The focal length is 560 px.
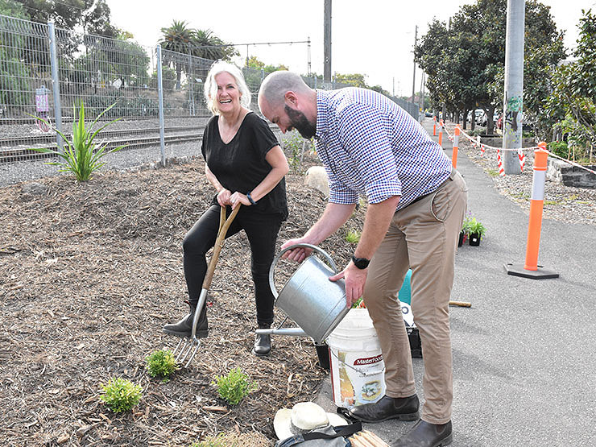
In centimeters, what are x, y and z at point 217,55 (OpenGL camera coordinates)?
(-989, 2046, -6821)

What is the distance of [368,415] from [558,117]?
12577 millimetres

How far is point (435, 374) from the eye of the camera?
285 centimetres

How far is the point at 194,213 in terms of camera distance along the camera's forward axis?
6472 mm

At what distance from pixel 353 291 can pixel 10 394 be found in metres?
1.93

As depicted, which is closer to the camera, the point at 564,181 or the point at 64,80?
the point at 64,80

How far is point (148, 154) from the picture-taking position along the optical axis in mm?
10330

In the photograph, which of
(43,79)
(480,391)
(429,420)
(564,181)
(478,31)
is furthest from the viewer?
(478,31)

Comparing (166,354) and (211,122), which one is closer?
(166,354)

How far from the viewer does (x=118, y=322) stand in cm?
404

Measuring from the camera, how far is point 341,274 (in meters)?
2.87

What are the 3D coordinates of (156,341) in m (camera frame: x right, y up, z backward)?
(-0.97, -0.81, -3.84)

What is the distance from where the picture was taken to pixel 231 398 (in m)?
3.14

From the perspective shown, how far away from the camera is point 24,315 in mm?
3971

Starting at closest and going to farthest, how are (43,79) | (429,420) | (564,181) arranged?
1. (429,420)
2. (43,79)
3. (564,181)

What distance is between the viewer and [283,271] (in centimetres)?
572

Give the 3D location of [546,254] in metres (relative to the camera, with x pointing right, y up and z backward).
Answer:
(3.13, -0.40, -7.08)

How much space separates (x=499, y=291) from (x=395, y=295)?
294 centimetres

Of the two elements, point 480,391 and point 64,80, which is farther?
point 64,80

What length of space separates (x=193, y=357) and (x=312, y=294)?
1093mm

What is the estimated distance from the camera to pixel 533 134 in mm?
22118

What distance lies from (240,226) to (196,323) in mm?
758

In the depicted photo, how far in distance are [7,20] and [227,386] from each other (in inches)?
258
